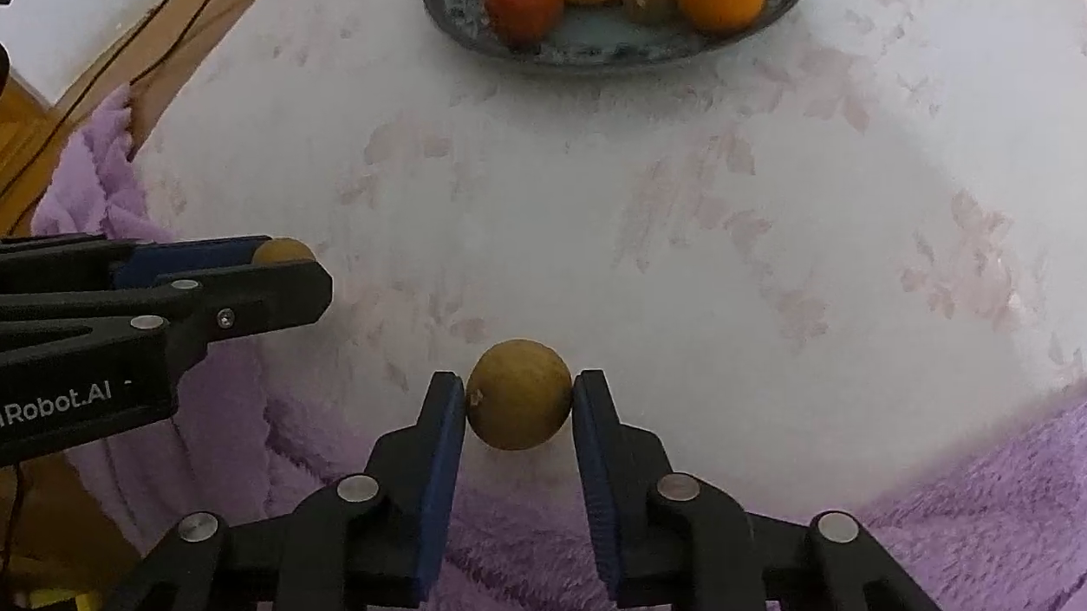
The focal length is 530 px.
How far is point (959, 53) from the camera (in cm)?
15.9
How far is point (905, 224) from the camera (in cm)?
13.8
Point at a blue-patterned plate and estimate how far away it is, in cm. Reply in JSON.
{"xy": [589, 37], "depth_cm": 19.8}
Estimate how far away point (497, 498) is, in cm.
13.0
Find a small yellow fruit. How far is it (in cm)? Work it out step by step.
Position in the image: (522, 381)
Edge pixels: (519, 340), (519, 450)
Apparent size = 450 − 340 = 110 px
Actual size ≈ 2.6 cm
Distance = focal length × actual size ÷ apparent size = 530 × 2.6 ÷ 110 = 12.5 cm
